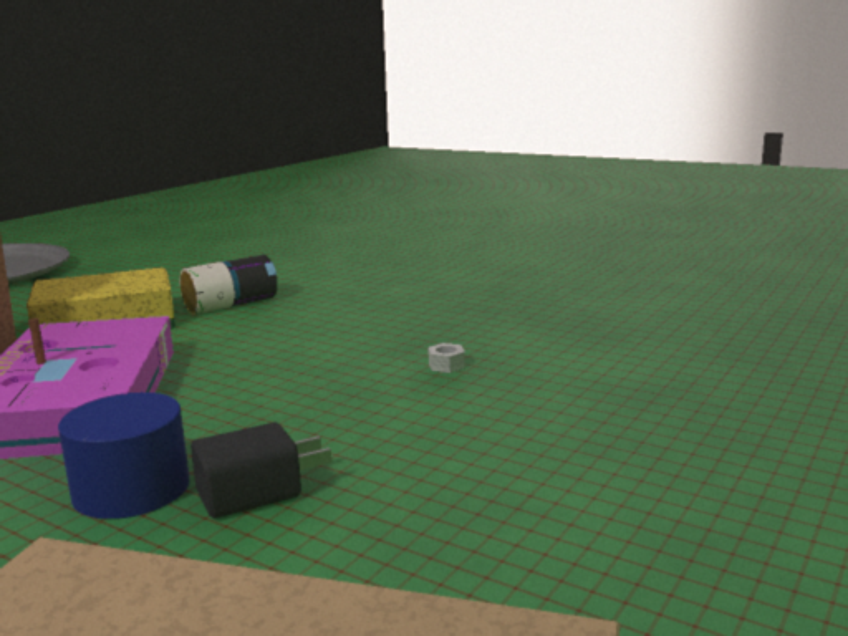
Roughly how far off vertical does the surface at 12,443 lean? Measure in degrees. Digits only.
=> 0
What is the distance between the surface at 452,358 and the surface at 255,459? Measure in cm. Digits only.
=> 16.7
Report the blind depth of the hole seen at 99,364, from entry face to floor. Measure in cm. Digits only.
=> 0.4
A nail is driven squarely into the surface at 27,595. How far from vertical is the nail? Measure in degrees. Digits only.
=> 0
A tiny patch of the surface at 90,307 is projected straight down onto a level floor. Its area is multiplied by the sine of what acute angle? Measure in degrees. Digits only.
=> 1
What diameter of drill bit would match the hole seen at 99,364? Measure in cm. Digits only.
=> 2.0
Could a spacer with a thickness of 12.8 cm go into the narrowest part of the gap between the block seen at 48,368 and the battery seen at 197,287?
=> No.
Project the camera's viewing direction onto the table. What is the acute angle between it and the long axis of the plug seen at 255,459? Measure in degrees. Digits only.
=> 64
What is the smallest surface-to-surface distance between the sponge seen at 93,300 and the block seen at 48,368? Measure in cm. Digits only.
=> 2.9
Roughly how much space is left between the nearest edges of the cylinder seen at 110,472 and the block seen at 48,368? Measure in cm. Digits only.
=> 1.7
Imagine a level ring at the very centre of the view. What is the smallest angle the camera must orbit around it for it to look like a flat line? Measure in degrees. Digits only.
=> 18
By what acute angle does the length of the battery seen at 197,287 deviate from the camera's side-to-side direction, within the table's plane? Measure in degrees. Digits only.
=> 36
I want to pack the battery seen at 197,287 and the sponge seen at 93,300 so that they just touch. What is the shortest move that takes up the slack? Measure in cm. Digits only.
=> 0.8
